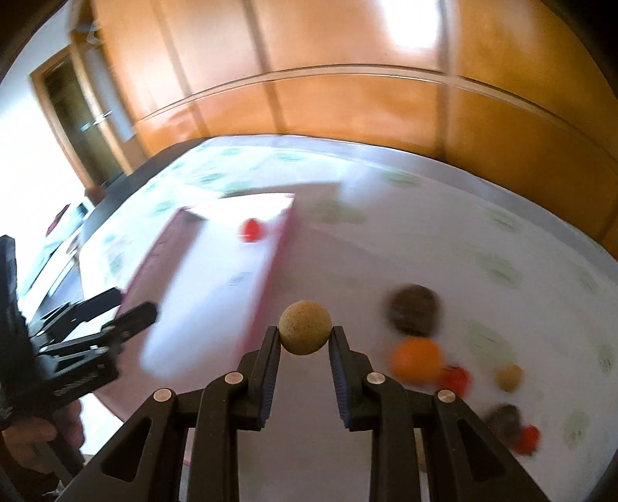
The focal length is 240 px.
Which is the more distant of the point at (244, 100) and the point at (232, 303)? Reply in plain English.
In this photo, of the point at (244, 100) and the point at (232, 303), the more distant one is the point at (244, 100).
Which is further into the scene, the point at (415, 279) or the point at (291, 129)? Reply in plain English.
Between the point at (291, 129) and the point at (415, 279), the one that lies farther from the camera is the point at (291, 129).
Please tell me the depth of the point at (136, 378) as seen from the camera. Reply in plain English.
From the lens, the point at (136, 378) is about 0.195 metres away.
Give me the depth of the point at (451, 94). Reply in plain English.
The depth of the point at (451, 94) is 0.241 metres.
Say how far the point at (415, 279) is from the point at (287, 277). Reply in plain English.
The direct distance between the point at (415, 279) and the point at (287, 277) works out to 0.129 metres.
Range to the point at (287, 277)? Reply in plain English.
The depth of the point at (287, 277) is 0.243 metres.
